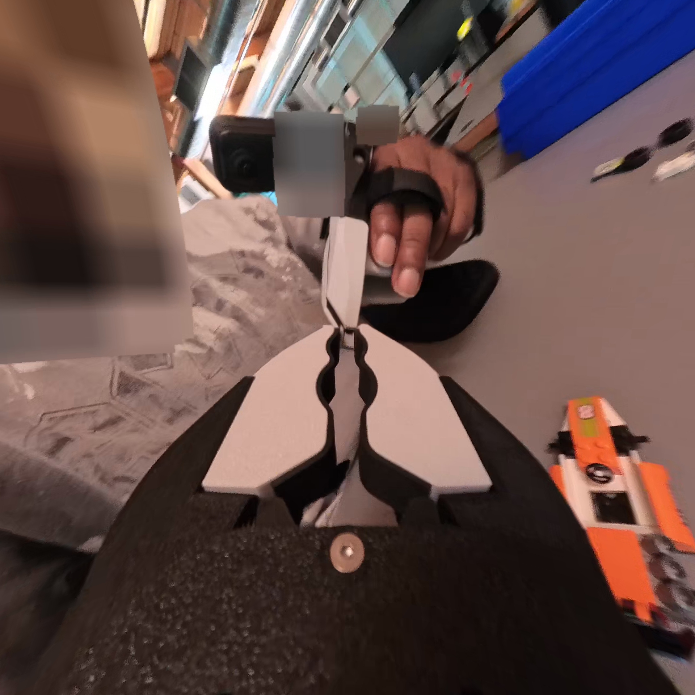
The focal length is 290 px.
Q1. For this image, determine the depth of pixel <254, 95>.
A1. Approx. 4.4 metres.

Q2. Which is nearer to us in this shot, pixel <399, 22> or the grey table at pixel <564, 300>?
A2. The grey table at pixel <564, 300>.

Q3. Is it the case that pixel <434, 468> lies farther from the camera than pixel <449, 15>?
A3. No.

